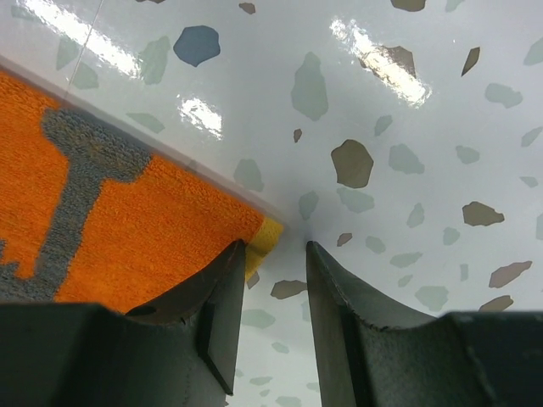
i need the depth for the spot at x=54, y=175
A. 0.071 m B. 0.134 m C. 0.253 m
B.
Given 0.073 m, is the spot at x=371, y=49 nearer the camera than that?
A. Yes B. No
B.
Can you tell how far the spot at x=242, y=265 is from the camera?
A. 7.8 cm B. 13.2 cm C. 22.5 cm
B.
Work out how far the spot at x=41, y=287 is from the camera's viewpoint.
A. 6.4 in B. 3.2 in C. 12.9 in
A.
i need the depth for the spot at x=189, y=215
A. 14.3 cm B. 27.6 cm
A.
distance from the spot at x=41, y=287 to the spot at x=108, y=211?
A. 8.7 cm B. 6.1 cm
B.
